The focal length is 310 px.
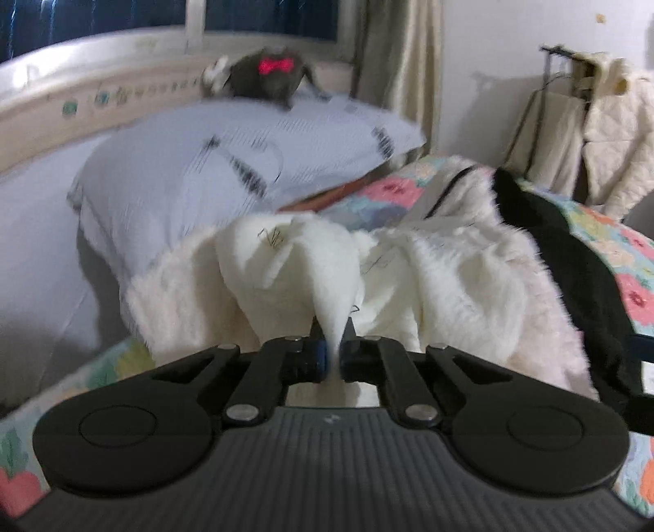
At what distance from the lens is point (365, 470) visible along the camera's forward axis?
0.160 ft

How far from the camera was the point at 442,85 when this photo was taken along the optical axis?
1353 mm

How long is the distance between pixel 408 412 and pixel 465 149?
170.5 cm

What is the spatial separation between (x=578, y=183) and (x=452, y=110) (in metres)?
0.785

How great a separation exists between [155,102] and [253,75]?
0.218 metres

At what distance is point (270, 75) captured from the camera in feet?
1.718

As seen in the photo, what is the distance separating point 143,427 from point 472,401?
7.8 centimetres

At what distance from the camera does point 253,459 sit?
0.050 m

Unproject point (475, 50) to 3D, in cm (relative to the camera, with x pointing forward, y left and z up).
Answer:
(116.2, -73.9, 111.5)

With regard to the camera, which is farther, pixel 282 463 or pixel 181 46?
pixel 181 46

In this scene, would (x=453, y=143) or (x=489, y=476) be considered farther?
(x=453, y=143)

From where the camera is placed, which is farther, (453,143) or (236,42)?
(453,143)

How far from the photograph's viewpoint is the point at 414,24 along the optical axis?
84.6 cm

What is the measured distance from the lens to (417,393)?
0.069m

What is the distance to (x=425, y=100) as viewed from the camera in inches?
45.35

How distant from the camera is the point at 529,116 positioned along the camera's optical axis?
3.465 feet

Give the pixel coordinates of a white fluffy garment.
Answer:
(450, 278)

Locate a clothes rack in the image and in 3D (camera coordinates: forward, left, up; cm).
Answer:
(545, 76), at (89.3, -92.8, 82.3)

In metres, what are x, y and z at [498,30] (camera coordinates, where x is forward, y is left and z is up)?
(1.035, -0.845, 1.204)
